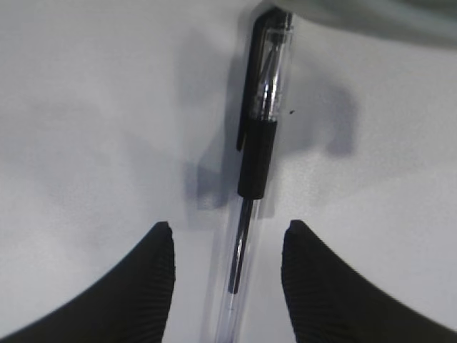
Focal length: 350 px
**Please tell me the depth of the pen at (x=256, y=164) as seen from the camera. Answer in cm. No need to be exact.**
approximately 13 centimetres

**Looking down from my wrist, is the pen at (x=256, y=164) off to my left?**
nope

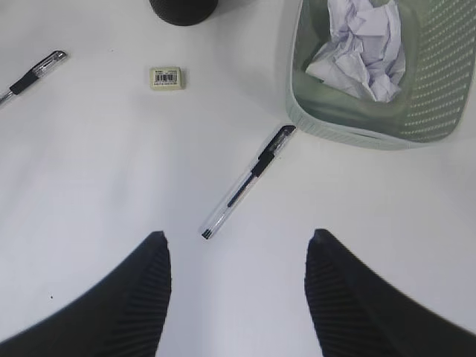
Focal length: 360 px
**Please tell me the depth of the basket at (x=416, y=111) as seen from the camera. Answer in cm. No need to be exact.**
approximately 38 centimetres

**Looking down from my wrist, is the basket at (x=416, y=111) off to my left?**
nope

